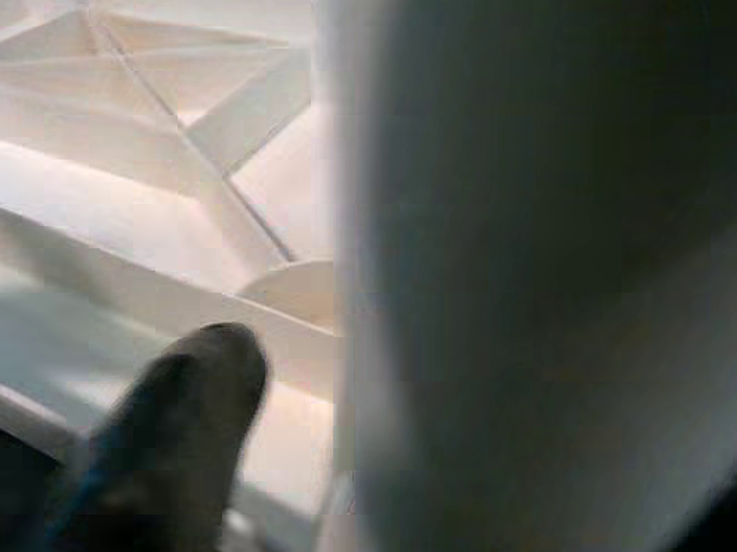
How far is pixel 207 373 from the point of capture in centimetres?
7.5

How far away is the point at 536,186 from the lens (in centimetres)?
8.8

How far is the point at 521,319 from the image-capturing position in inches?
3.56

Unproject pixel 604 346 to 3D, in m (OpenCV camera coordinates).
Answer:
(0.037, 0.011, 0.089)

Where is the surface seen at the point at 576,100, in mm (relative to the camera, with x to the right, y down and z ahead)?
(37, -31, 100)

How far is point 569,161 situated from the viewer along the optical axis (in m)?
0.09

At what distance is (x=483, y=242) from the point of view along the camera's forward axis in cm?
9.3

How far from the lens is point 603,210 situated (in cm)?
8.6

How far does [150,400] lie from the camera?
0.07 metres

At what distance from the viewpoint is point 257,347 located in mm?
94

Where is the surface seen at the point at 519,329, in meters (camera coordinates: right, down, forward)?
(0.024, 0.009, 0.090)

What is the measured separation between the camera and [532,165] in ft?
0.29

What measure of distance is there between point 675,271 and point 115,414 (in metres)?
0.10
